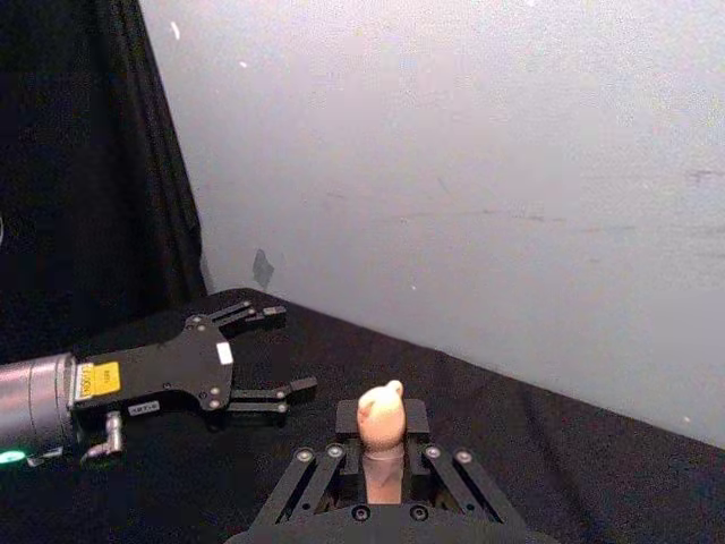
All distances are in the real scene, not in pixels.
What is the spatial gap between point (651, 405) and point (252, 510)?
1.176 ft

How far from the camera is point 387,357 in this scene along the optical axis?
21.39 inches

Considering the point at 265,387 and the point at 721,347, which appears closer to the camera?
the point at 721,347

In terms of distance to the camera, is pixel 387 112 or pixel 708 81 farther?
pixel 387 112

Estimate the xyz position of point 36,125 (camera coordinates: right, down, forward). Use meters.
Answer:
(-0.553, -0.252, 0.757)

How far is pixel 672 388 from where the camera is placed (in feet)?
1.240

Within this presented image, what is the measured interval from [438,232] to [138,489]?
0.387m

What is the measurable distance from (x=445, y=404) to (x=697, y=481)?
20.4cm

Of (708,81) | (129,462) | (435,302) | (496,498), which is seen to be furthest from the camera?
(435,302)

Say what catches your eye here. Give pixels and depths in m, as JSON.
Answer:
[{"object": "white tag", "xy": [223, 355], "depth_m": 0.310}, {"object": "yellow sticker", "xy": [96, 375], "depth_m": 0.283}]

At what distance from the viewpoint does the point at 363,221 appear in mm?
577

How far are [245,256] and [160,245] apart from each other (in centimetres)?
18.4

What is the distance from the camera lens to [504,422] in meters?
0.413

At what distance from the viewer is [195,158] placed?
0.828 m

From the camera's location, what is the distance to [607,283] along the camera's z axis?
39.0 centimetres

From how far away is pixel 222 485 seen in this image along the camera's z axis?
389 millimetres

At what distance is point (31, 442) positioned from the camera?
255mm

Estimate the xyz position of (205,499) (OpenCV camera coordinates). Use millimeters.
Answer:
(-131, 194, 378)
